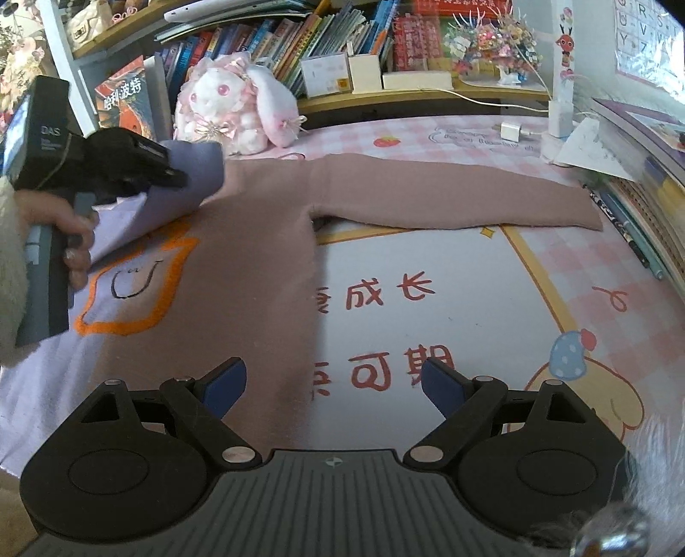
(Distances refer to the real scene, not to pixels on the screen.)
spatial distance the spot at pixel <210, 35> to the spot at pixel <388, 235> = 54 centimeters
the spot at pixel <475, 483> depth value = 5 centimeters
the spot at pixel <97, 405> ↔ the spot at pixel <538, 287> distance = 25 centimeters
line length the spot at pixel <529, 65> to the spot at pixel <532, 112> = 10 centimeters
